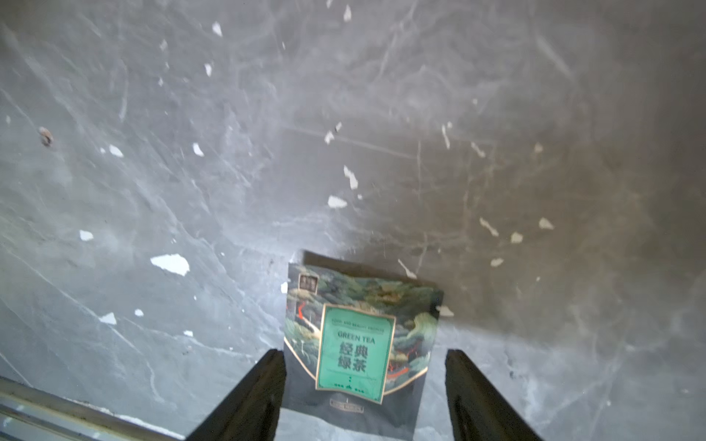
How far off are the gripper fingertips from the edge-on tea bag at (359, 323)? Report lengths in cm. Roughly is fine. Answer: 3 centimeters
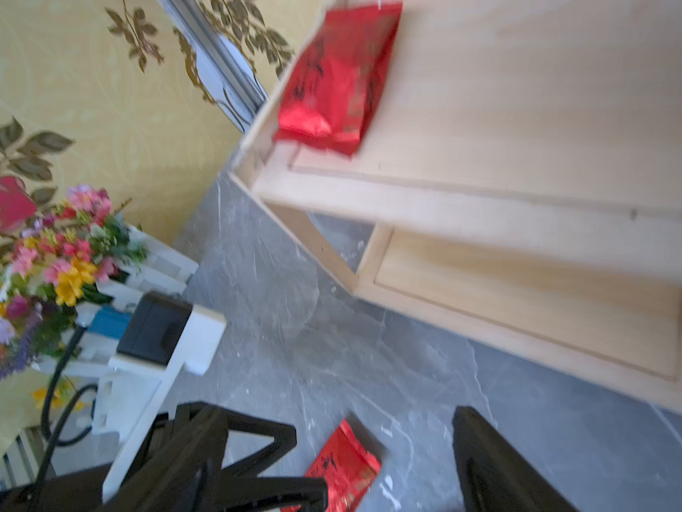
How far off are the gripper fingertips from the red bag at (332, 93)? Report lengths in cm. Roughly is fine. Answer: 16 centimeters
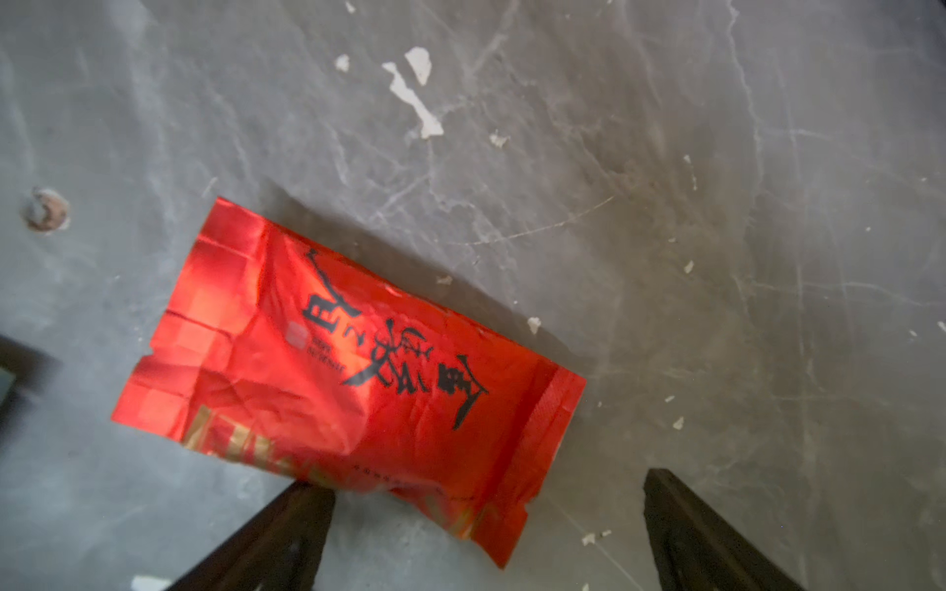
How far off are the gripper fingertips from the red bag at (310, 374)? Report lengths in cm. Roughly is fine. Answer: 6 centimeters
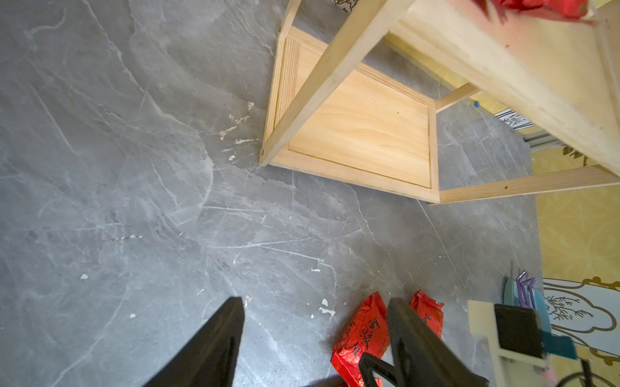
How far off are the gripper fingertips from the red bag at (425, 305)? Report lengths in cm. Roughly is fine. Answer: 30 centimeters
